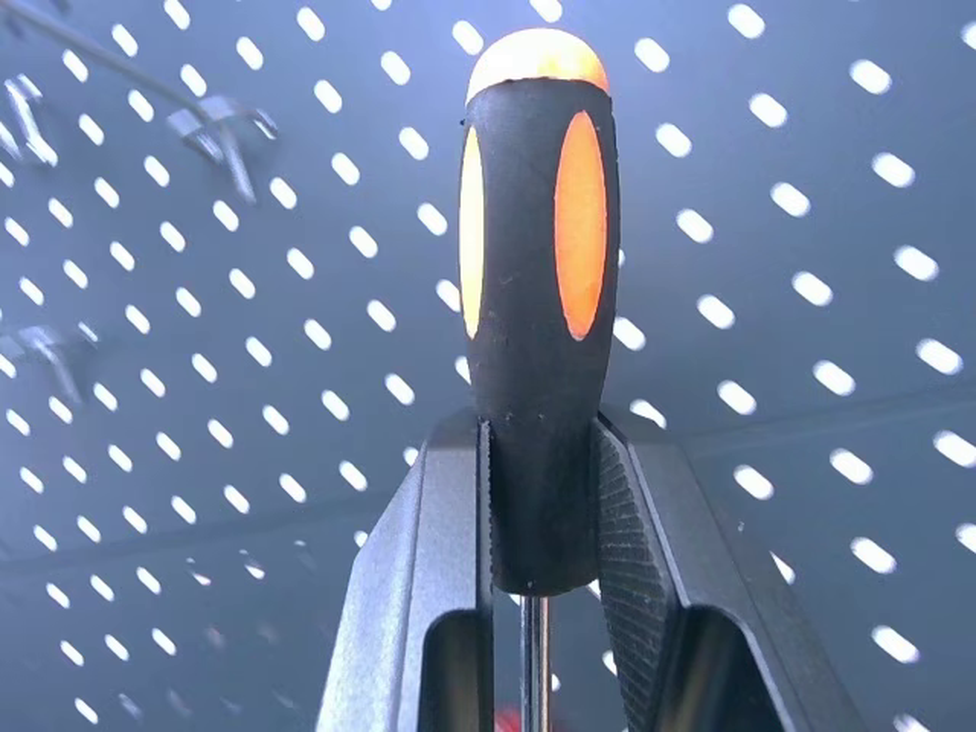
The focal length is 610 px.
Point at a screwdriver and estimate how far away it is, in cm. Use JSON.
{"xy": [540, 189], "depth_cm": 7.8}
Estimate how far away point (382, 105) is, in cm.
18.4
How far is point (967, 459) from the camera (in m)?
0.157
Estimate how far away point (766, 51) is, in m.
0.161
